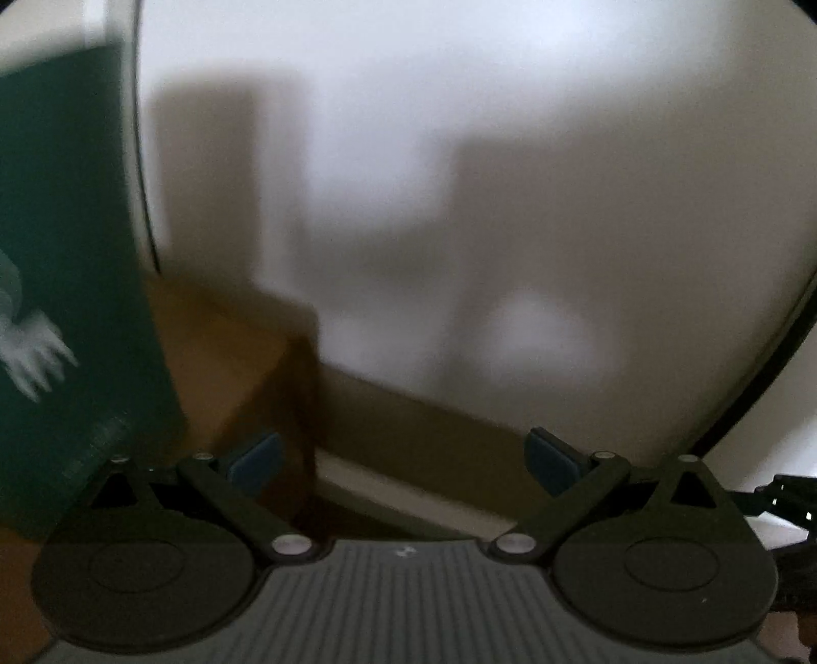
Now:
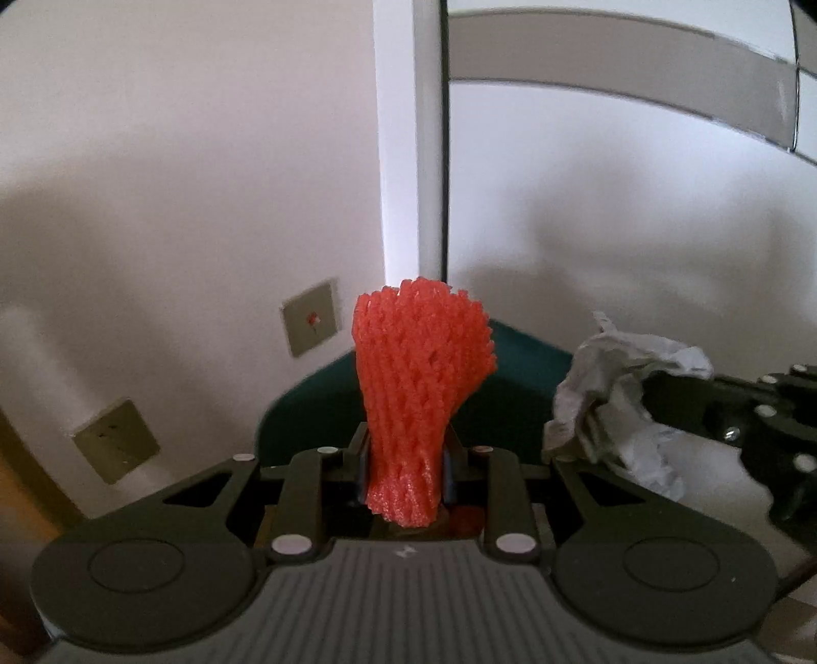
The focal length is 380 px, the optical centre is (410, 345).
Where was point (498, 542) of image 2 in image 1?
on the gripper
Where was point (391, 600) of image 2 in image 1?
on the gripper
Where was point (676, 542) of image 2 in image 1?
on the gripper
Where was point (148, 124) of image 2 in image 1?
out of view
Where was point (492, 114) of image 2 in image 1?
out of view
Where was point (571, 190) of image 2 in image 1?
out of view
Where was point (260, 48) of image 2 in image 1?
out of view
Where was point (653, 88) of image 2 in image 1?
out of view
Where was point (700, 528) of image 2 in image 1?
on the gripper
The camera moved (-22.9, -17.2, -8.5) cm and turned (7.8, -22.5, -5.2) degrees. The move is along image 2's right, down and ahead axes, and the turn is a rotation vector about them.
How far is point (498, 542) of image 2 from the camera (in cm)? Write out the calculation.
Same point in image 1: it moves with the camera, so can't triangulate
Estimated depth ≈ 6.1 cm
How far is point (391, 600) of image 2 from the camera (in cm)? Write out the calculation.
Same point in image 1: it moves with the camera, so can't triangulate
Estimated depth ≈ 4.9 cm
